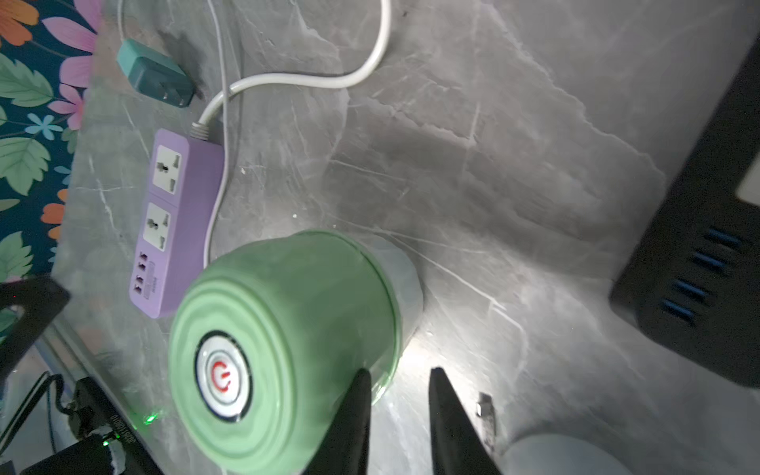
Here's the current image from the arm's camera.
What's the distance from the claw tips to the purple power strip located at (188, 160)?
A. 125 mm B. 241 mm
B
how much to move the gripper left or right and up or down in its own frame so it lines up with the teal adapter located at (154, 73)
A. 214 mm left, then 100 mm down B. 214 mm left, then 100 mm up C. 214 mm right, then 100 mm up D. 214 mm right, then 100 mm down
B
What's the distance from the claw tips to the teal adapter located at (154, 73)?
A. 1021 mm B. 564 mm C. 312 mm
C
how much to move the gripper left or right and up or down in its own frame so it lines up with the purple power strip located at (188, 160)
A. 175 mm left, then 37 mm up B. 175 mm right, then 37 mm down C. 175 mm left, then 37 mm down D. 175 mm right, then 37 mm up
A
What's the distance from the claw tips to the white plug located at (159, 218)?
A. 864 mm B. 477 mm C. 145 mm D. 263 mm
D
